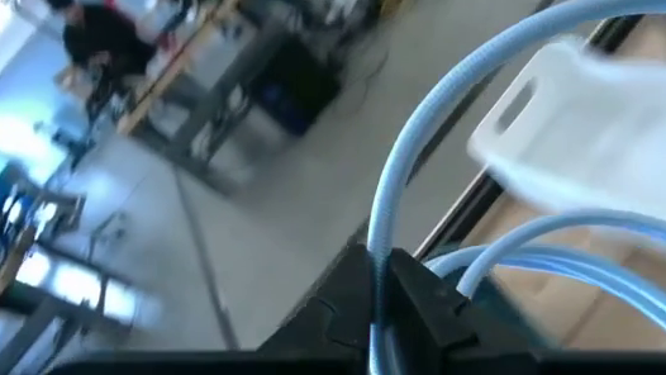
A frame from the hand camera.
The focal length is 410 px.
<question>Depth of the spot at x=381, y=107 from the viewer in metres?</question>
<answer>Maybe 2.47 meters.</answer>
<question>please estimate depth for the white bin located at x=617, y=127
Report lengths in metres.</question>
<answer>Looks like 0.39 meters.</answer>
